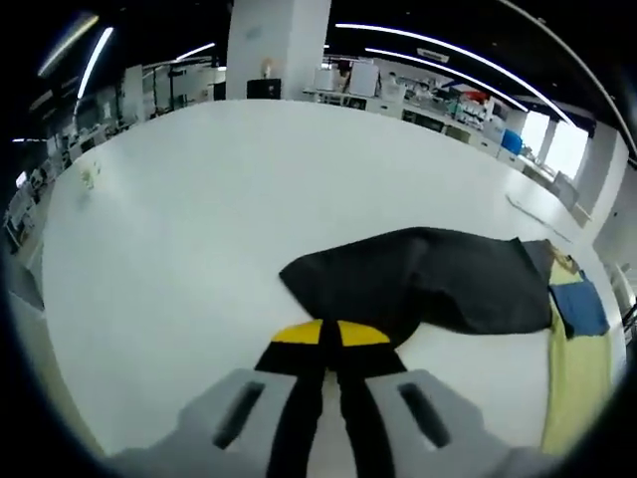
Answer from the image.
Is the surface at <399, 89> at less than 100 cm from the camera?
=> No
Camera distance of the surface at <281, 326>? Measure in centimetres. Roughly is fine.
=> Estimated at 12 cm.
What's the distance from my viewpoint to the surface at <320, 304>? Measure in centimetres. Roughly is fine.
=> Roughly 14 cm.
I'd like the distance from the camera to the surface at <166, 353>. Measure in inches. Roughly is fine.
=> Roughly 4 in from the viewpoint.
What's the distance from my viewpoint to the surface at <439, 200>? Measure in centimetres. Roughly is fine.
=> 27 cm.
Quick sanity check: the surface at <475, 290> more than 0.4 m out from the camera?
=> No
